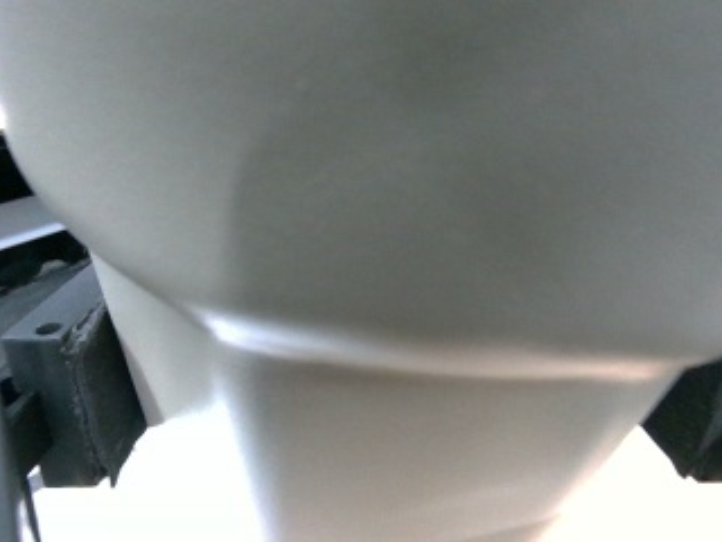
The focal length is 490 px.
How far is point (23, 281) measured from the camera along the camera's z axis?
184.0 centimetres

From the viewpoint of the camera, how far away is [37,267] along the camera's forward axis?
184.3 cm

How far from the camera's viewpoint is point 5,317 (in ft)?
5.58

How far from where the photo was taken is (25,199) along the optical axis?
172.1 centimetres

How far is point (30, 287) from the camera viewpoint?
1.88 m
